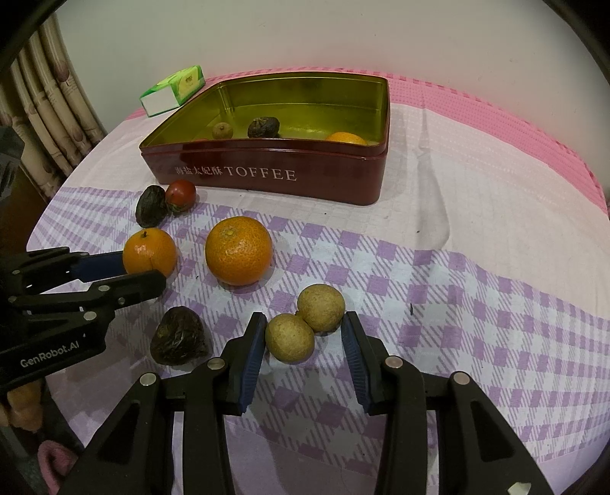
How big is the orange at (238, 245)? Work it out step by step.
Real span ≈ 4.1 cm
Opposite edges: (238, 216), (238, 285)
Span in the image = 285 − 216 = 69 px
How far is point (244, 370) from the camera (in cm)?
7.6
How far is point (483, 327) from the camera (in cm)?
11.0
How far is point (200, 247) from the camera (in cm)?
16.5
